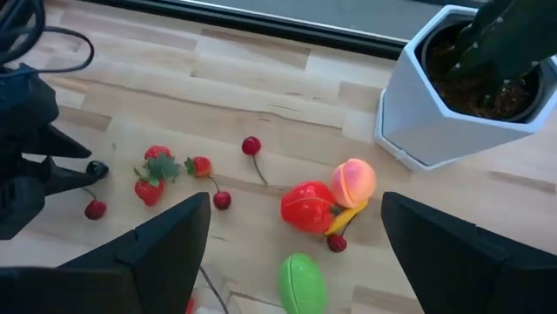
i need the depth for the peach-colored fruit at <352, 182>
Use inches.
12.7in
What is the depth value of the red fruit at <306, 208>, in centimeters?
30.7cm
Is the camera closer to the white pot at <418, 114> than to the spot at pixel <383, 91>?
Yes
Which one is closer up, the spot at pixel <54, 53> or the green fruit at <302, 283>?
The green fruit at <302, 283>
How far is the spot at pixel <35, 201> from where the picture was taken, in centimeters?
24.4cm
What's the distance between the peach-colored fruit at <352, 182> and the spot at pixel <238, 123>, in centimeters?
17.3cm
